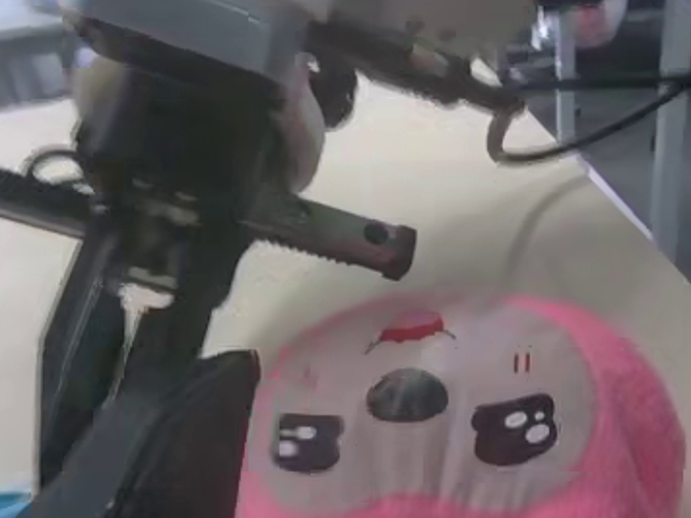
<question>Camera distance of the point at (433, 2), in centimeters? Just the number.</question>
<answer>24.2</answer>
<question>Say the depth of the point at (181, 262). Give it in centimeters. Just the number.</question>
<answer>18.8</answer>
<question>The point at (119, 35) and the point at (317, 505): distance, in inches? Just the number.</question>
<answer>3.8</answer>
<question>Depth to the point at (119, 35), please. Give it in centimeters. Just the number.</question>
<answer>15.4</answer>
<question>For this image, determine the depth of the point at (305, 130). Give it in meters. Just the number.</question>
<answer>0.209</answer>
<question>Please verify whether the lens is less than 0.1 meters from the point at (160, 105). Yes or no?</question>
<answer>no</answer>
